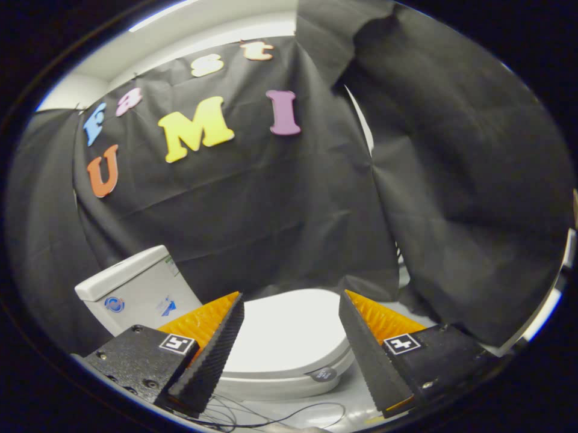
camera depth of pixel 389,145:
66.3 centimeters
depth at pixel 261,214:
102.2 centimeters
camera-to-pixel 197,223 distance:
95.9 centimeters
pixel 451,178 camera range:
40.5 centimeters
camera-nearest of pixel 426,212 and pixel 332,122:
pixel 426,212
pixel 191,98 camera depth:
77.6 centimeters
